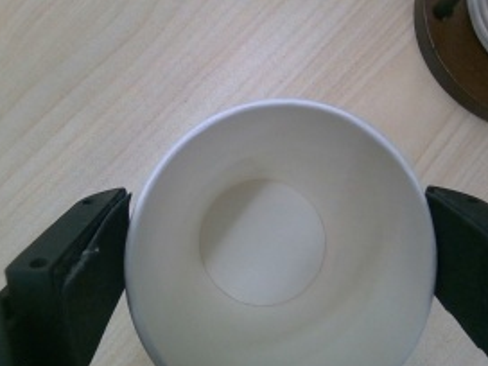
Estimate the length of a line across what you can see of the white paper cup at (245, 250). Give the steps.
Actual span ≈ 6.7 cm
Edges: (128, 250), (435, 250)
Span in pixels = 435 − 128 = 307 px
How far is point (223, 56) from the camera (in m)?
0.177
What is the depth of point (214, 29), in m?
0.178
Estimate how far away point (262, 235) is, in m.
0.139
